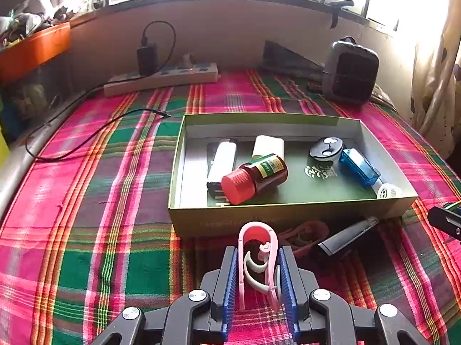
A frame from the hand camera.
Input: How does the box located at x=315, y=193 compare with the pink U-shaped clip in distance from the camera? Choose farther or closer.
(a) farther
(b) closer
Output: a
Input: Compared with the pink U-shaped clip, is the small jar closer to the camera or farther from it?
(a) closer
(b) farther
Output: b
Input: Up or down in the image: which way must the pink U-shaped clip move to reach the small jar?
(a) down
(b) up
Output: b
